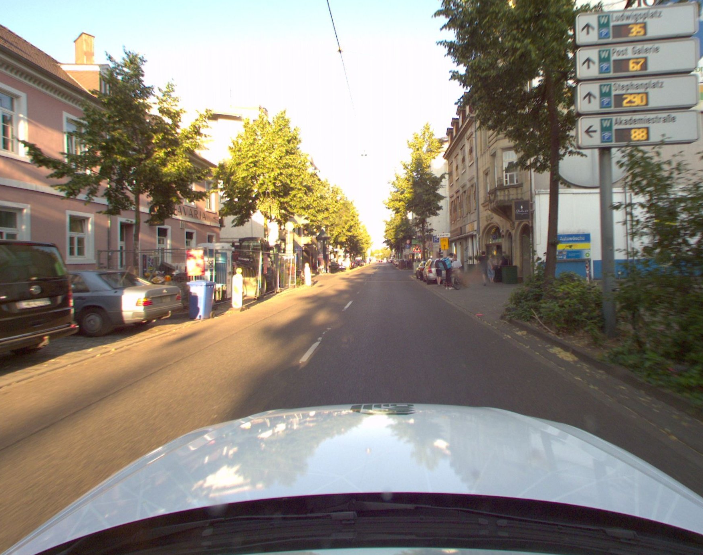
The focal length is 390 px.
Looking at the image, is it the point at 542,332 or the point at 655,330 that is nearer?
the point at 655,330

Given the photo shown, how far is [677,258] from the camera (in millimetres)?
4204

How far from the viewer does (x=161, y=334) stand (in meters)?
9.11

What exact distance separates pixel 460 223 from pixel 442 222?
19.1 m

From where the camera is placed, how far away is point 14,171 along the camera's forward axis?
13759mm

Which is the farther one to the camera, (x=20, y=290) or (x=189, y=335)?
(x=189, y=335)

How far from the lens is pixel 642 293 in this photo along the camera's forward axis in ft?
14.4

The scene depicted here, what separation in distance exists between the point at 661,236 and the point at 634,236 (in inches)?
11.0

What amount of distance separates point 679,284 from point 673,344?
0.66 meters

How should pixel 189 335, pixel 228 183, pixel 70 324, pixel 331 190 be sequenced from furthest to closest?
pixel 331 190 → pixel 228 183 → pixel 189 335 → pixel 70 324

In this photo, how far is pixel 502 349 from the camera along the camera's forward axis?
20.8 ft

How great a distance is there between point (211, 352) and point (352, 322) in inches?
142

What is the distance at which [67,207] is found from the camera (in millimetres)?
15923

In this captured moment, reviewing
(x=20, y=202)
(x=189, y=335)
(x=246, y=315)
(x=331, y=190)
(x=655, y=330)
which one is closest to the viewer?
(x=655, y=330)

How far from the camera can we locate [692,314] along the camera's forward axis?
3.85 m

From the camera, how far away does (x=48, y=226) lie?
49.5 ft

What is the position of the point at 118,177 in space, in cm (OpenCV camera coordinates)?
(-732, -315, 1270)

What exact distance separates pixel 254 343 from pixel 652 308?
20.7 ft

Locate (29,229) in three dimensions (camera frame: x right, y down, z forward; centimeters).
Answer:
(-1116, -170, 1432)

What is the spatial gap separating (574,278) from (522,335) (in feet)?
5.36

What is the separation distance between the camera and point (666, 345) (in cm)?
419

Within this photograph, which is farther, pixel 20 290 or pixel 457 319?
pixel 457 319

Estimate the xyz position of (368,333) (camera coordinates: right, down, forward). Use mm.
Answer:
(396, 1125, 8076)
